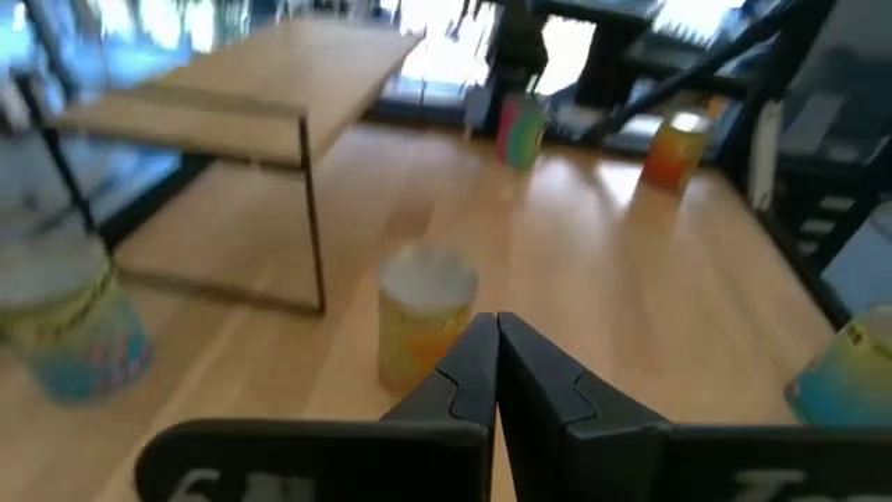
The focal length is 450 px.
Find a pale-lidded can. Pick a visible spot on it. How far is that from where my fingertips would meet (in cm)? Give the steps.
Where the fingertips would meet: pixel (491, 335), depth ≈ 11.0 cm
Pale-lidded can: pixel (73, 332), depth ≈ 27.5 cm
Ahead = object depth - fingertip depth = 27.5 - 11.0 = 16.5 cm
Right of the fingertips ≈ -24.3 cm
Down from the fingertips ≈ 2.8 cm
Distance = sqrt(ahead^2 + right^2 + down^2) = sqrt(16.5^2 + (-24.3)^2 + 2.8^2) = 29.5 cm
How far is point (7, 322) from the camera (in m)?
0.255
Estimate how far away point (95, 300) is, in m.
0.281
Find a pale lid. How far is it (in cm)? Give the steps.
Pixel: (428, 276)
Edge pixels: (381, 276), (477, 276)
Span in pixels = 477 - 381 = 96 px
Real span ≈ 6.5 cm
Distance from the camera = focal length * real span / span in pixels = 450 * 6.5 / 96 = 30.5 cm
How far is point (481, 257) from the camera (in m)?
0.480
